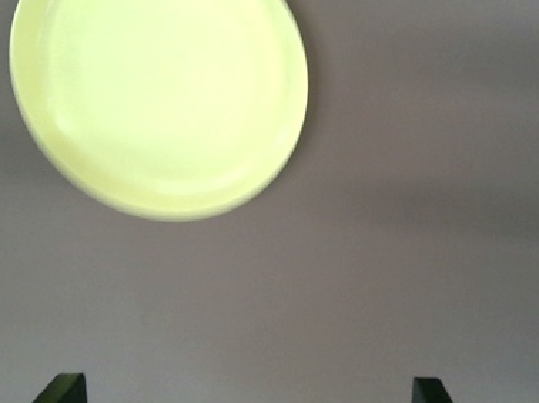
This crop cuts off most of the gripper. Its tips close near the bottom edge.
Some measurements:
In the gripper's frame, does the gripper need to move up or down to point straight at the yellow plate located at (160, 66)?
up

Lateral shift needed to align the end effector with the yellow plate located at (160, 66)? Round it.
left by 7cm

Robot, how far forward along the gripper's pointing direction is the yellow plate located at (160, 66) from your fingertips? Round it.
20cm

